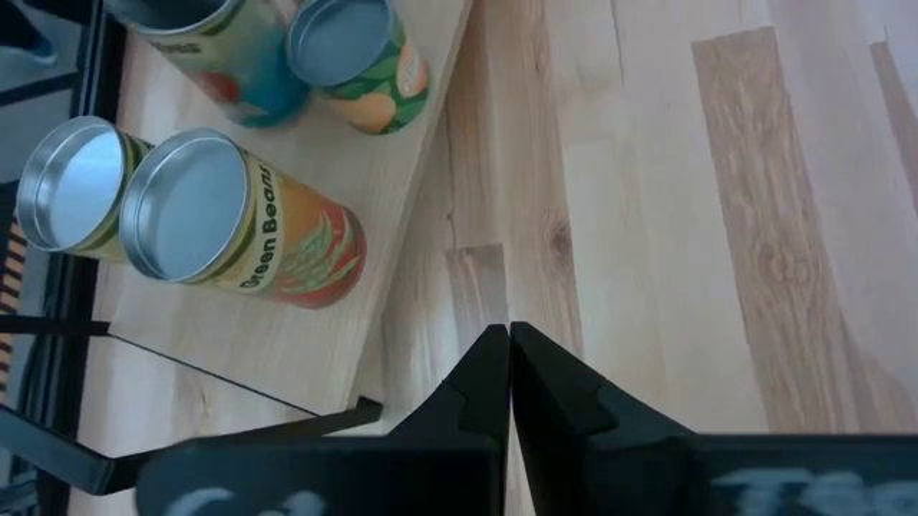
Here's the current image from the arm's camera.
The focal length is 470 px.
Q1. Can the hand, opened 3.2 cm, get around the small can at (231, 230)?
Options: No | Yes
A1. No

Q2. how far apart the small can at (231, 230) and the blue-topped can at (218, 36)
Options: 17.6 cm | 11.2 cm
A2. 11.2 cm

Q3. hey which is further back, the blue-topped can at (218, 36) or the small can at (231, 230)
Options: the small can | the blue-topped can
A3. the blue-topped can

